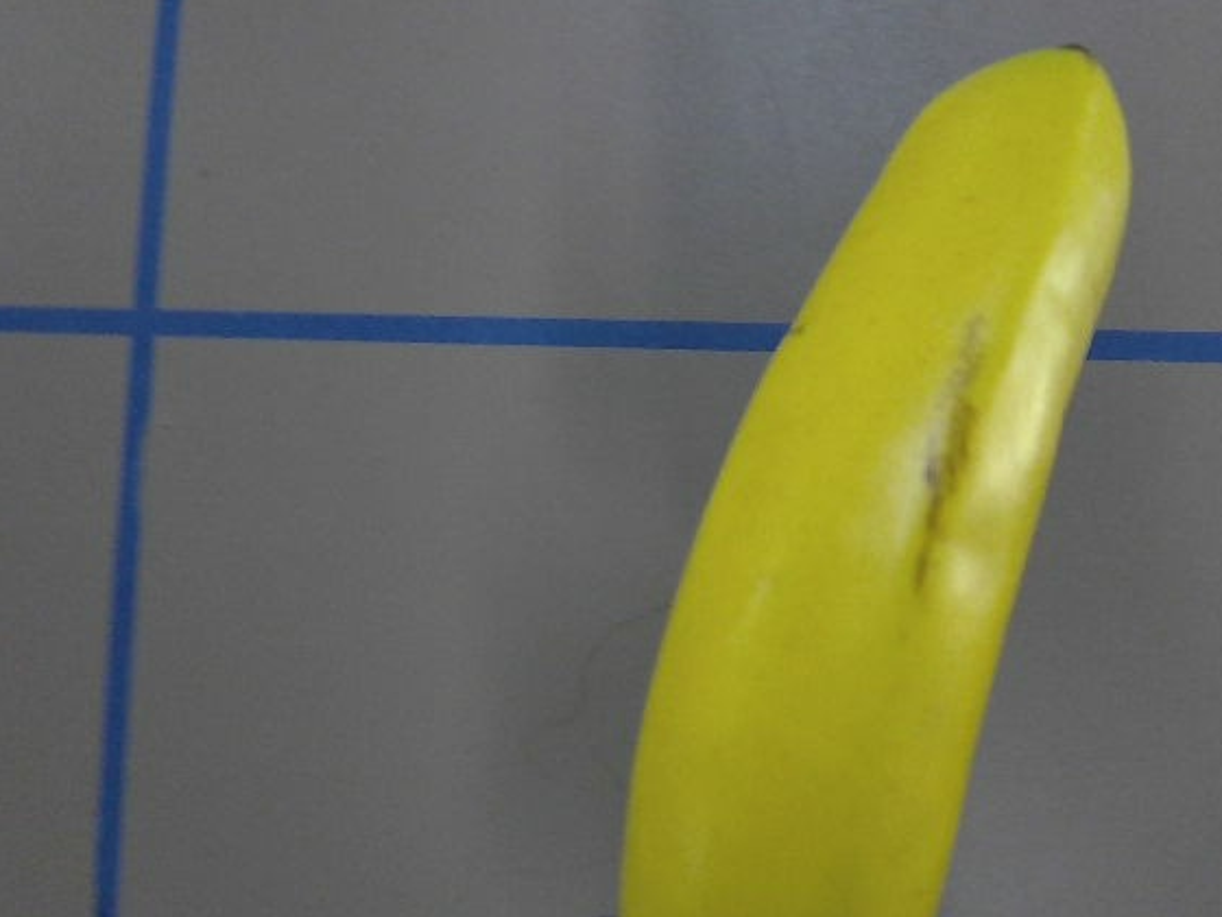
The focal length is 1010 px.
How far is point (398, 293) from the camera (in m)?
0.371
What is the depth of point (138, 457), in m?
0.379
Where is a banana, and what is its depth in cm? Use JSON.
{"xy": [825, 664], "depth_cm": 11.4}
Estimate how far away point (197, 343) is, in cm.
38.0
